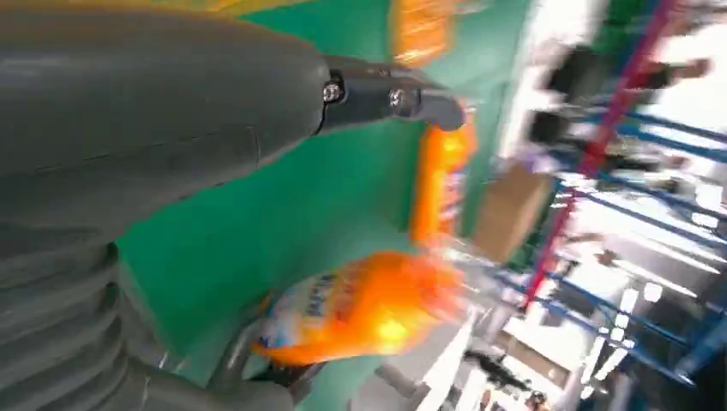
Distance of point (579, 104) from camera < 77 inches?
yes
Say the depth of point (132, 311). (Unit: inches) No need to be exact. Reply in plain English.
From where the picture was taken, point (132, 311) is about 12 inches away.
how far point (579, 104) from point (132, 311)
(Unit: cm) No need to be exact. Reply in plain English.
Going straight from point (579, 104) to point (132, 311) covers 97 centimeters.
